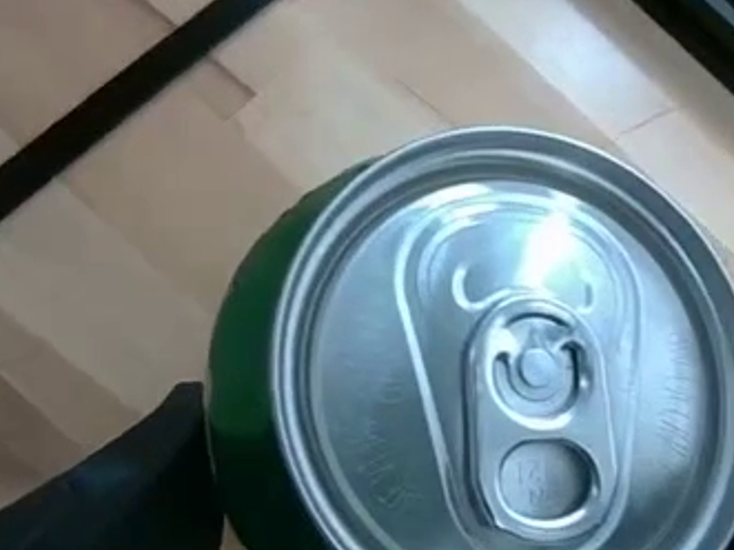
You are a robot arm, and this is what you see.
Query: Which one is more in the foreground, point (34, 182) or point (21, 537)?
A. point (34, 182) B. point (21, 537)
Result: B. point (21, 537)
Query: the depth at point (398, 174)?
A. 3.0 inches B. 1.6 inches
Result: A. 3.0 inches
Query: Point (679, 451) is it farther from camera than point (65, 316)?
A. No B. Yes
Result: A. No
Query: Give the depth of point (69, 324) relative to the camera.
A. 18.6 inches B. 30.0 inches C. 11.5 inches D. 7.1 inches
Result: D. 7.1 inches
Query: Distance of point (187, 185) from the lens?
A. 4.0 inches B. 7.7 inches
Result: B. 7.7 inches
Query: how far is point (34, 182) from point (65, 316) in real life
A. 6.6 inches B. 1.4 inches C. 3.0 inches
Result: B. 1.4 inches
